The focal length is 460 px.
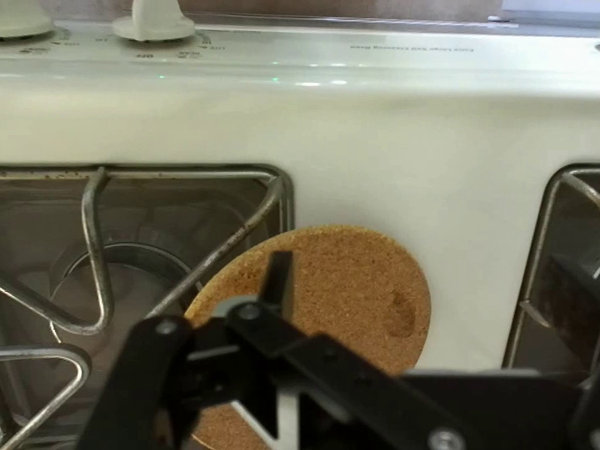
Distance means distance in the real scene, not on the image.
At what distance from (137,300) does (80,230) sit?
0.190 ft

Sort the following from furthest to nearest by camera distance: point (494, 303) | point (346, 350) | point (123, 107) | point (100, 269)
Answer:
point (494, 303) > point (100, 269) > point (123, 107) > point (346, 350)

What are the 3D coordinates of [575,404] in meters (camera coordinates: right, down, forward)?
(0.053, 0.034, 0.084)

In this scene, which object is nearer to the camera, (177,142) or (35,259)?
(177,142)

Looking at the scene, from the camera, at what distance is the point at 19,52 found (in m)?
0.266

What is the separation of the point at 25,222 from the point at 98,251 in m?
0.054

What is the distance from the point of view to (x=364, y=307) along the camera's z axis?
0.968 feet

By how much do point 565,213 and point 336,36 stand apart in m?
0.196

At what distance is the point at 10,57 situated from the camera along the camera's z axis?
26.2 centimetres

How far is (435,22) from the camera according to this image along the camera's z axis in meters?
0.339

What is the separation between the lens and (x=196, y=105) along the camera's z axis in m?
0.258

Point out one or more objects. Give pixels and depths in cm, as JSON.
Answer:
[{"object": "cork trivet", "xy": [358, 294], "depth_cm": 28.9}]

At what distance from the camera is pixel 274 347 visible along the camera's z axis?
0.328 ft

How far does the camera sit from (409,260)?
293 millimetres

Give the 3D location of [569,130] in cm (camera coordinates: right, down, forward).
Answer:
(16.8, -5.9, 27.6)

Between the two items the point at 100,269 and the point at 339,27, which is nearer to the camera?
the point at 100,269

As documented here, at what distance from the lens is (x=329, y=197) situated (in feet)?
0.942

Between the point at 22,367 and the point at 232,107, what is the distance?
0.797 feet
